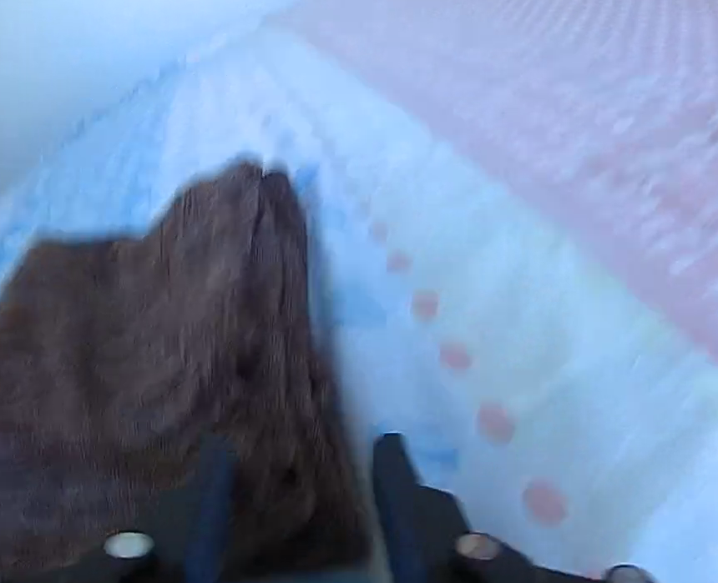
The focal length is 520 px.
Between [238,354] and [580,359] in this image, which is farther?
[238,354]

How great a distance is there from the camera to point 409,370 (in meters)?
0.181

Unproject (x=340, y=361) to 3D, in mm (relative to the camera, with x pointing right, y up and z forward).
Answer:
(-7, -27, 198)

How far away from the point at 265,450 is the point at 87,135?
3.702ft

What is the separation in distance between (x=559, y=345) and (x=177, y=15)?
2186 millimetres

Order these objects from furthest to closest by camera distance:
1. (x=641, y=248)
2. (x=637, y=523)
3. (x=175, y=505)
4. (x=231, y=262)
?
(x=231, y=262), (x=641, y=248), (x=637, y=523), (x=175, y=505)

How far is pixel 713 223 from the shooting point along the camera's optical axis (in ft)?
0.565

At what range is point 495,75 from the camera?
0.356 m

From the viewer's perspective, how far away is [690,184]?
0.627ft

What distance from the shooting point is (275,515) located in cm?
13.7

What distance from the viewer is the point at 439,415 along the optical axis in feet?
0.534

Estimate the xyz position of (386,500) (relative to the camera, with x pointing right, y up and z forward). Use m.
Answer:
(0.006, -0.038, 0.090)

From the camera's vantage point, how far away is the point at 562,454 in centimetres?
13.8

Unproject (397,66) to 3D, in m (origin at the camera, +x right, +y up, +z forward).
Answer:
(0.041, 0.212, 0.451)

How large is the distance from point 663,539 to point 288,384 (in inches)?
5.11

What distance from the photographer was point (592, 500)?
12.3 cm

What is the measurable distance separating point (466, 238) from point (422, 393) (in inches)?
3.41

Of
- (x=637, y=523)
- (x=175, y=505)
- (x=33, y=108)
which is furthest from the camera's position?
(x=33, y=108)

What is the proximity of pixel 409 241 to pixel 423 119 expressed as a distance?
0.140m

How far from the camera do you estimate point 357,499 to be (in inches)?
5.73

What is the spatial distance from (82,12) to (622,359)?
228.0 centimetres

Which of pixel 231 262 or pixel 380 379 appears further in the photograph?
pixel 231 262
